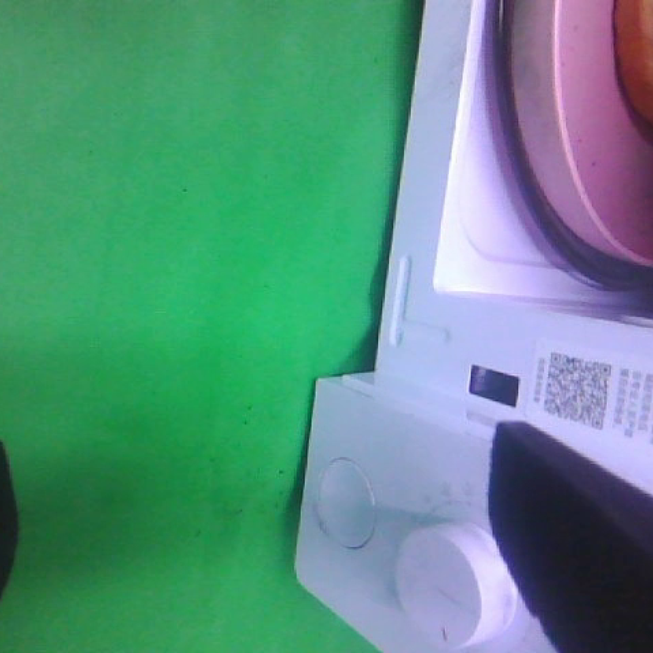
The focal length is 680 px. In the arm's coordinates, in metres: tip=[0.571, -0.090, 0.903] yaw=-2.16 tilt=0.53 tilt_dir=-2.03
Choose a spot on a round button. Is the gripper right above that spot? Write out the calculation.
Round button: pixel (344, 501)
Going straight down, the gripper lands at: (18, 277)
Gap right in the image ≈ 0.110 m
Gap up in the image ≈ -0.096 m
Image right, in the arm's axes = (cos(yaw), sin(yaw)) = (cos(-2.16), sin(-2.16)) = (-0.556, -0.831)
Image up, in the arm's axes = (-sin(yaw), cos(yaw)) = (0.831, -0.556)
Move = gap right · image right + gap up · image up = 0.110 · (-0.556, -0.831) + (-0.096) · (0.831, -0.556) = (-0.141, -0.038) m
New position = tip + move = (0.571, -0.090) + (-0.141, -0.038) = (0.430, -0.128) m
Length of the move = √((-0.141)² + (-0.038)²) = 0.146 m
Lined up (within 0.02 m)? 0.146 ≥ 0.02, so no
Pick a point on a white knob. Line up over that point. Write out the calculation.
White knob: pixel (459, 578)
Going straight down, the gripper lands at: (18, 277)
Gap right in the image ≈ 0.096 m
Gap up in the image ≈ -0.078 m
Image right, in the arm's axes = (cos(yaw), sin(yaw)) = (cos(-2.16), sin(-2.16)) = (-0.556, -0.831)
Image up, in the arm's axes = (-sin(yaw), cos(yaw)) = (0.831, -0.556)
Move = gap right · image right + gap up · image up = 0.096 · (-0.556, -0.831) + (-0.078) · (0.831, -0.556) = (-0.118, -0.036) m
New position = tip + move = (0.571, -0.090) + (-0.118, -0.036) = (0.453, -0.126) m
Length of the move = √((-0.118)² + (-0.036)²) = 0.123 m
Already lined up (within 0.02 m)? 0.123 ≥ 0.02, so no
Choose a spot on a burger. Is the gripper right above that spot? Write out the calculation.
Burger: pixel (650, 53)
Going straight down, the gripper lands at: (18, 277)
Gap right in the image ≈ 0.251 m
Gap up in the image ≈ 0.084 m
Image right, in the arm's axes = (cos(yaw), sin(yaw)) = (cos(-2.16), sin(-2.16)) = (-0.556, -0.831)
Image up, in the arm's axes = (-sin(yaw), cos(yaw)) = (0.831, -0.556)
Move = gap right · image right + gap up · image up = 0.251 · (-0.556, -0.831) + 0.084 · (0.831, -0.556) = (-0.070, -0.255) m
New position = tip + move = (0.571, -0.090) + (-0.070, -0.255) = (0.501, -0.345) m
Length of the move = √((-0.070)² + (-0.255)²) = 0.264 m
Lined up (within 0.02 m)? 0.264 ≥ 0.02, so no
